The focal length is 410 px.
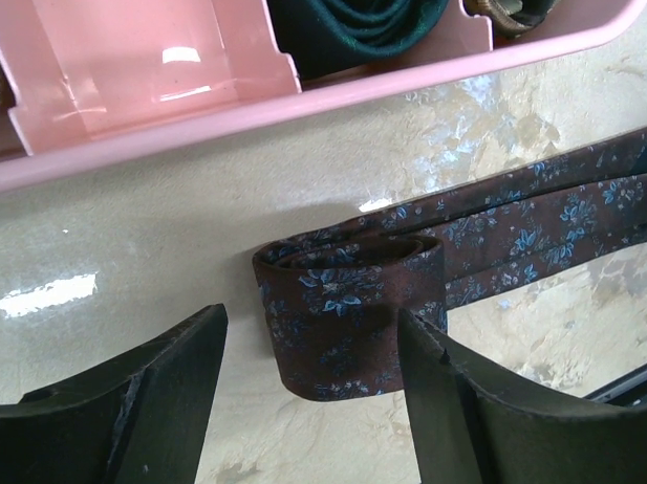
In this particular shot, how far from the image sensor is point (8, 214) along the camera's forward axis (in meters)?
0.151

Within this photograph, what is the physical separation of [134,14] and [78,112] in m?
0.041

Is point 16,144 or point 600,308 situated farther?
point 600,308

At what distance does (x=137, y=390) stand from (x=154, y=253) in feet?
0.332

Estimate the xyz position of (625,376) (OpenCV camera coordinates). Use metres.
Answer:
(0.247, 0.110, 0.323)

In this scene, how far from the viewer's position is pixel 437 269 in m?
0.161

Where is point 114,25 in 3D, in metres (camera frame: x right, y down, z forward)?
(-0.074, -0.077, 0.147)

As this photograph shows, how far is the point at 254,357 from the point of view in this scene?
20.0 centimetres

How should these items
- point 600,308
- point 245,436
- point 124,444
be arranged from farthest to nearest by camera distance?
point 600,308 > point 245,436 > point 124,444

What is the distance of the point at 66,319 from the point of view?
16.6 cm

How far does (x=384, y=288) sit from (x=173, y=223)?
3.58 inches

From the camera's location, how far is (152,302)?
0.176m

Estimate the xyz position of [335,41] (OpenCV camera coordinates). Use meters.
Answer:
(0.003, -0.051, 0.105)

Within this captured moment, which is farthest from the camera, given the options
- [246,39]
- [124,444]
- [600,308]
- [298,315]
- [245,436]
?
[600,308]

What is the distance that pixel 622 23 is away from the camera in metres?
0.123

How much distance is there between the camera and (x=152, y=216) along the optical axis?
0.168 meters

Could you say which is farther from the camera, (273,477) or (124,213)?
(273,477)

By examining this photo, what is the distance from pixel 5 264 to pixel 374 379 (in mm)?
147

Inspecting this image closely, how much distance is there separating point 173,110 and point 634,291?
1.105 ft

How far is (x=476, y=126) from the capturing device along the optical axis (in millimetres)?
214

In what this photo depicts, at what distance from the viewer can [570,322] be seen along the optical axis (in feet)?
0.921

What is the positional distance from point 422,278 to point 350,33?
8.9cm

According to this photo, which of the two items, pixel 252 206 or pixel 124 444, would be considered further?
pixel 252 206
